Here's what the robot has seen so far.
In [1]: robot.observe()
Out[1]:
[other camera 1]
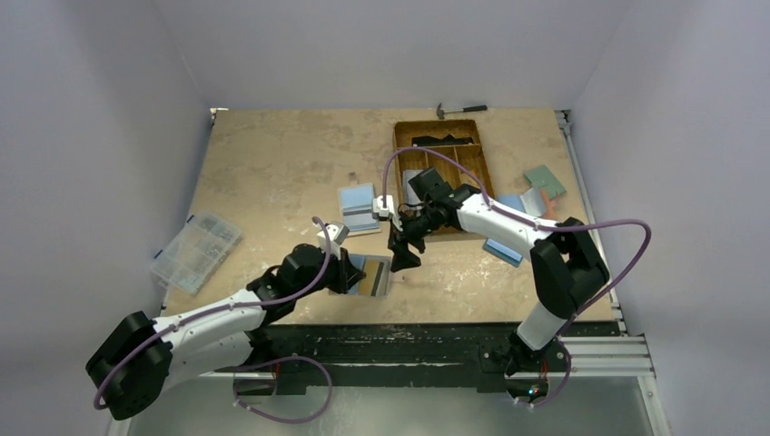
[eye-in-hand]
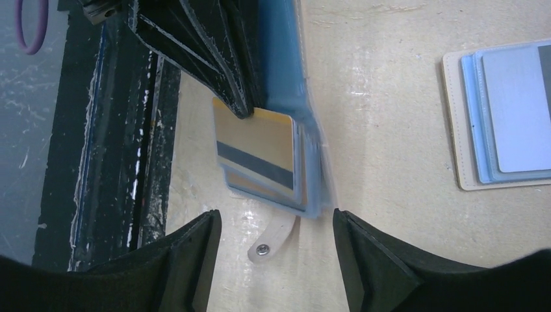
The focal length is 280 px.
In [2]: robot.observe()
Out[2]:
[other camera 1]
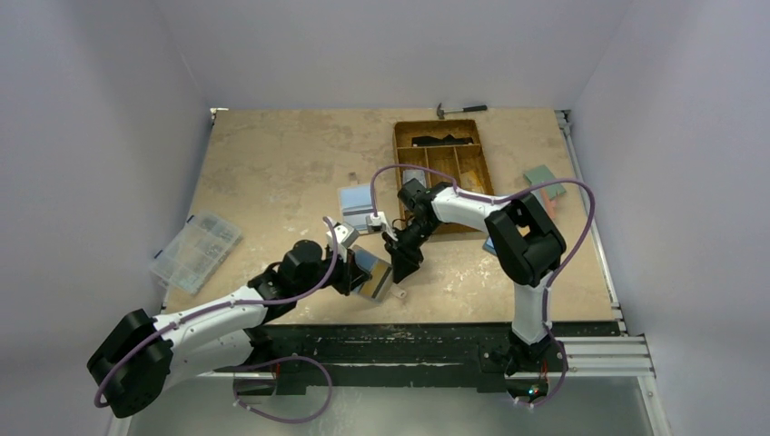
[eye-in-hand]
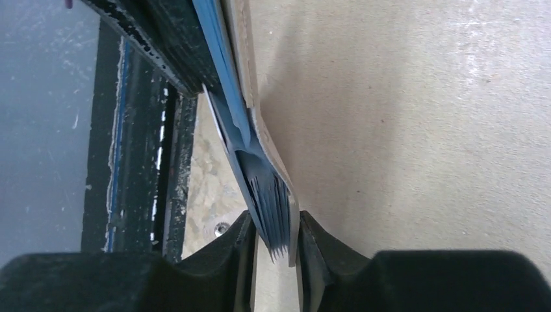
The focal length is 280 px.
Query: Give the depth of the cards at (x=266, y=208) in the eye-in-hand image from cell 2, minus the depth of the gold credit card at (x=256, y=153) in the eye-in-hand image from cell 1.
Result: -0.079 meters
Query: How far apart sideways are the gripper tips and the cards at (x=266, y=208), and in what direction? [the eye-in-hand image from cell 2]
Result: left 0.004 meters
